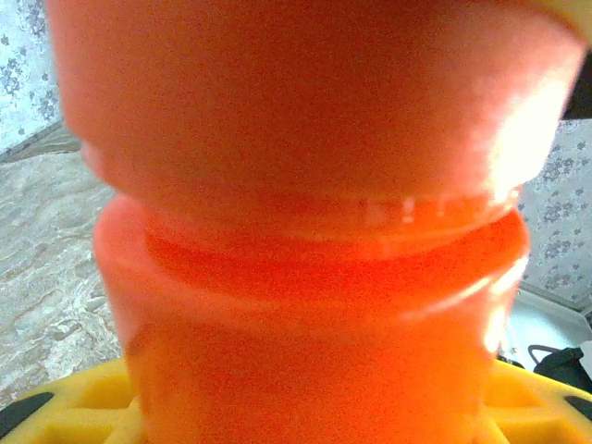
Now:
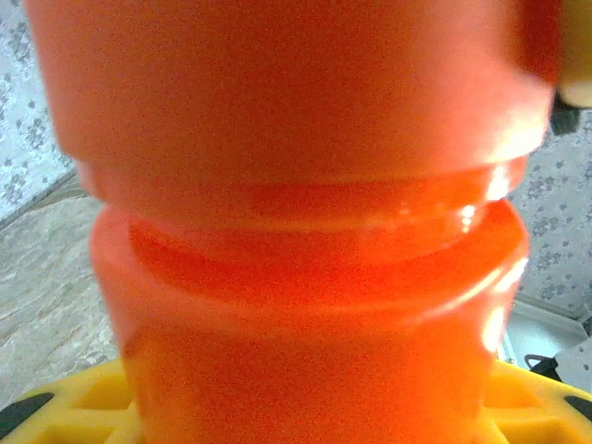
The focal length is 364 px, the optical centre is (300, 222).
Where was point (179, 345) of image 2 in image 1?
moved
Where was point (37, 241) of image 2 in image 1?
[9, 197]
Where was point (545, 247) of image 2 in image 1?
[555, 234]
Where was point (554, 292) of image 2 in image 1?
[559, 282]
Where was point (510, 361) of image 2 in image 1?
[513, 352]
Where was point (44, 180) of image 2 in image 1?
[21, 132]
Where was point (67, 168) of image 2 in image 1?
[47, 121]
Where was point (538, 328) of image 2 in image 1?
[542, 318]
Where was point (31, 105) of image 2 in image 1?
[4, 42]
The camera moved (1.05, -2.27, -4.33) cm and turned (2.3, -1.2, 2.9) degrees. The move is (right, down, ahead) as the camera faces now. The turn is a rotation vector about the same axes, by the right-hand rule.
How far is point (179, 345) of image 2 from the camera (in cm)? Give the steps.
In image 1: it moved, so can't triangulate
Depth ≈ 4.7 cm
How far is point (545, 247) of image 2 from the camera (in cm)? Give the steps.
In image 1: (555, 234)
Lens distortion: small
Corrected for the turn = (555, 234) rotated by (-2.3, 1.2, -2.9) degrees = (568, 236)
Parallax in x = 568 - 545 = 23 px
Pixels from centre = 568 - 300 = 268 px
Depth = (focal length * move right - pixels from centre * move ahead) / parallax = (364 * 1.05 - 268 * (-4.33)) / 23 = (382.2 - (-1160.44)) / 23 = 1542.64 / 23 = 67.1 cm
